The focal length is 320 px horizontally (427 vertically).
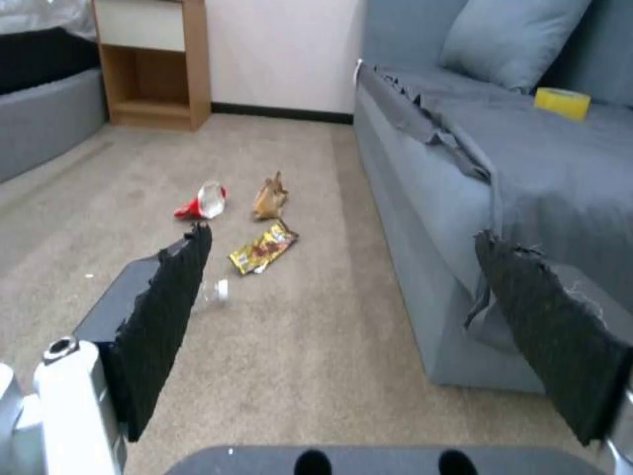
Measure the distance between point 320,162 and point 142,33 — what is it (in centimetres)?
89.6

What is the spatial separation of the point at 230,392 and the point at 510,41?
1.16 m

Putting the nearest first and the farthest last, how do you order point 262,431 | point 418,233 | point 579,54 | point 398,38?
point 262,431, point 418,233, point 579,54, point 398,38

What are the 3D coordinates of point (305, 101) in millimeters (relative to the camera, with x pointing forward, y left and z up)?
(1841, 66, 594)

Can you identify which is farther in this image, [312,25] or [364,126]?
[312,25]

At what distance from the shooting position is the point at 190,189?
1.09m

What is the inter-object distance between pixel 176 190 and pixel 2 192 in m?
0.49

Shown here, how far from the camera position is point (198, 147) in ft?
4.59

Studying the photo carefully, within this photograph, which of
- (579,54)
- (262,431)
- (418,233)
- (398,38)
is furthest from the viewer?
(398,38)

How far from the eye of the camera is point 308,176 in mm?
1271

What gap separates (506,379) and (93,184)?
4.064ft

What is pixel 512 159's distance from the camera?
0.47 metres

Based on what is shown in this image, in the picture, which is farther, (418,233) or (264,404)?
(418,233)

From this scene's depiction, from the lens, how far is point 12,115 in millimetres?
1022

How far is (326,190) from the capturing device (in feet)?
3.87

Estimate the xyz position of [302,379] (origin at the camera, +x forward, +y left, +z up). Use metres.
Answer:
(0.581, 0.026, -0.191)

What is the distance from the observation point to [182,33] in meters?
1.41

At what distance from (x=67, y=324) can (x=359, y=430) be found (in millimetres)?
577

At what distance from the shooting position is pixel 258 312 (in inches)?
27.40

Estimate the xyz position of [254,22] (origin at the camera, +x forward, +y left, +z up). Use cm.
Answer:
(170.1, 33.6, 86.7)

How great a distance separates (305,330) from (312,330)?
0.01 metres

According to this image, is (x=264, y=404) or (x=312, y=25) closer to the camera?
(x=264, y=404)

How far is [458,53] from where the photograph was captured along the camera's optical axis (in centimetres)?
135.4
